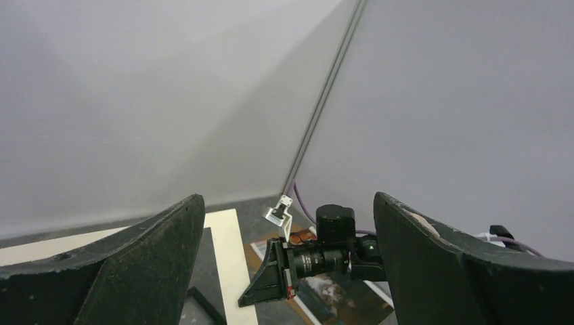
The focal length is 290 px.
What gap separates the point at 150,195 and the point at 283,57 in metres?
0.59

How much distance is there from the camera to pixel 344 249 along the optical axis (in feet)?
1.69

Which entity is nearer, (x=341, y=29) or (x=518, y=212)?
(x=518, y=212)

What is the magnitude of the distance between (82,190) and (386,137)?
893 mm

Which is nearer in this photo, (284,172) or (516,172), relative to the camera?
(516,172)

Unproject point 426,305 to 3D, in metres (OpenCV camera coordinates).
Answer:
(0.042, 0.044, 0.091)

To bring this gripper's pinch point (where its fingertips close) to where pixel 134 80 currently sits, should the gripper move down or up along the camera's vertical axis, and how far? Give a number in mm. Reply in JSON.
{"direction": "up", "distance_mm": 215}

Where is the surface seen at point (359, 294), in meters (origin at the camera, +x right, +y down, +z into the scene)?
(0.208, 0.399, 0.892)

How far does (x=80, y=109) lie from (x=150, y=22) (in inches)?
9.84

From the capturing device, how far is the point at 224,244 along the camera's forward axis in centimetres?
51.0

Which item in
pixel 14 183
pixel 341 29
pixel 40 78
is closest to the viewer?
pixel 40 78

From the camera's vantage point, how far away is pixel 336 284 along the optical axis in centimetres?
89.7

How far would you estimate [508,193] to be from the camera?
2.465ft

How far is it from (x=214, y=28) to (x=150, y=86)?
0.22 m

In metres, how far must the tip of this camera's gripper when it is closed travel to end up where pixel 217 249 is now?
0.40

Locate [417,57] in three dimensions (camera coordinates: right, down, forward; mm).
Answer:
(387, -326, 898)

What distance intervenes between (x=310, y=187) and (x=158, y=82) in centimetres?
70.3

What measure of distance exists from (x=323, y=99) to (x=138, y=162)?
27.25 inches

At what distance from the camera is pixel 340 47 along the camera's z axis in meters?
1.08

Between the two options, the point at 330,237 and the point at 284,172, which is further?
the point at 284,172

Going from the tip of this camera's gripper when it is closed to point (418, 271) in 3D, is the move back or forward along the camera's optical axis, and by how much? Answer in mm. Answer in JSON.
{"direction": "back", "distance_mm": 53}

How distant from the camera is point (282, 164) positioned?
1.21m

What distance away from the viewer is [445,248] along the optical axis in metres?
0.08

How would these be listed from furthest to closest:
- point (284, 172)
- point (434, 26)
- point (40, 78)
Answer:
point (284, 172) > point (434, 26) > point (40, 78)

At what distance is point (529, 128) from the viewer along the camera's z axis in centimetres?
71.8

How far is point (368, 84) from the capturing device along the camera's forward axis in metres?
1.01

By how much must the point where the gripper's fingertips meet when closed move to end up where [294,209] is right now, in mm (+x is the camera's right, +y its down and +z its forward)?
(15, 170, 1056)
